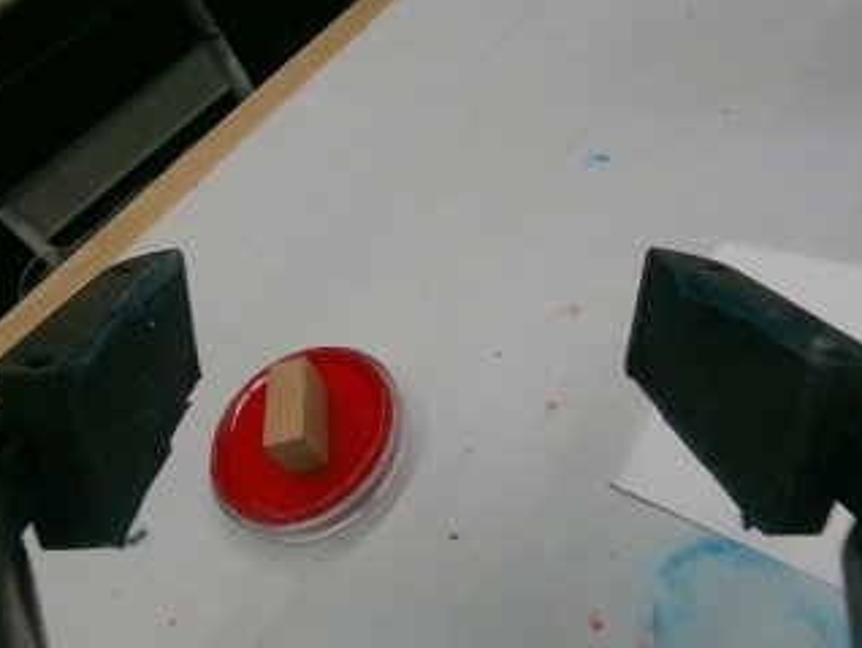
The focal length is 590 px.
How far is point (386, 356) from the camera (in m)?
0.253
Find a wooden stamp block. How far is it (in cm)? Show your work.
Position in the image: (296, 413)
Opposite edges: (292, 359), (297, 473)
Size in pixels = sqrt((297 - 292)^2 + (473 - 359)^2) = 114 px
Physical size ≈ 4.0 cm
Distance = focal length * physical size / size in pixels = 590 * 4.0 / 114 = 20.7 cm
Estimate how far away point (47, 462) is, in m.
0.071
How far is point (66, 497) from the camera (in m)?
0.073
